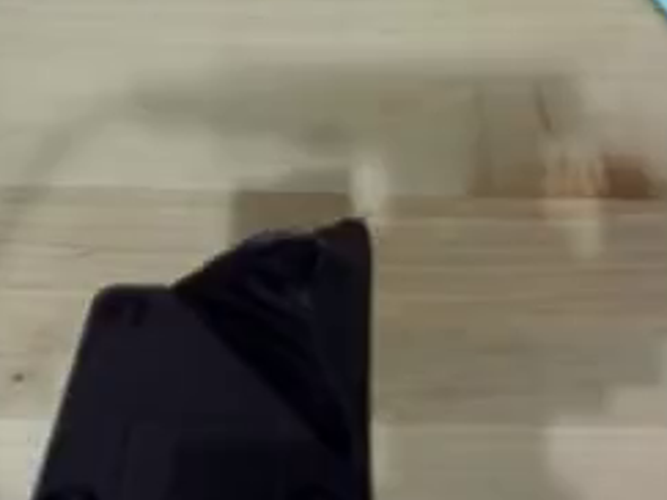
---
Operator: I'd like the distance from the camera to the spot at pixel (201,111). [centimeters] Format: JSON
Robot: {"value_cm": 39.8}
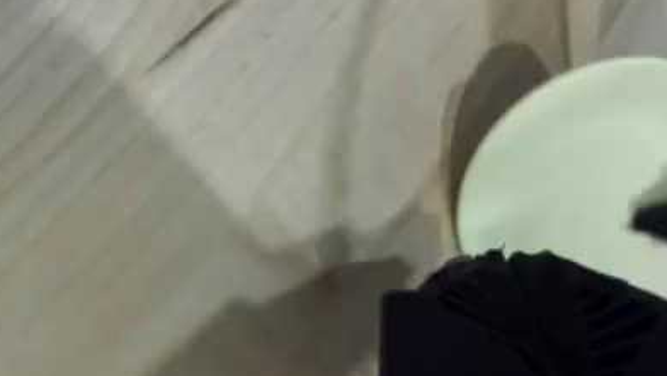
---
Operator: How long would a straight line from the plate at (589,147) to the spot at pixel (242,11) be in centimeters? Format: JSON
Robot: {"value_cm": 14.0}
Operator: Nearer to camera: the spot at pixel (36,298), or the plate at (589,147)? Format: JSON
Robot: {"value": "spot at pixel (36,298)"}
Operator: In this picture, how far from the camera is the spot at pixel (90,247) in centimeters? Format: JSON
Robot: {"value_cm": 13.9}
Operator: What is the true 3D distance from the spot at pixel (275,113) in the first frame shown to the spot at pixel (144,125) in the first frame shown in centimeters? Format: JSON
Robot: {"value_cm": 5.2}
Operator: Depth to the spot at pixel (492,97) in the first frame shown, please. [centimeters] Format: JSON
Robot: {"value_cm": 39.7}
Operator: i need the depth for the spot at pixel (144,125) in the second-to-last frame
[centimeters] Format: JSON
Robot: {"value_cm": 39.8}
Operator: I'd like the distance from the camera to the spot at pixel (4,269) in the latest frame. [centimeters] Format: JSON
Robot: {"value_cm": 12.8}
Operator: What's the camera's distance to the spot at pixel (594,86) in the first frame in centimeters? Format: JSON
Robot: {"value_cm": 39.7}
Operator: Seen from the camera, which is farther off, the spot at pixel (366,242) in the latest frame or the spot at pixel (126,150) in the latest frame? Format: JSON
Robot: {"value": "spot at pixel (366,242) in the latest frame"}
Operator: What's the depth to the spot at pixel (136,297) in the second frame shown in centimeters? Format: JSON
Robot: {"value_cm": 14.9}
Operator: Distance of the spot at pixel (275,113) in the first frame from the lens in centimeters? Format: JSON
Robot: {"value_cm": 39.8}
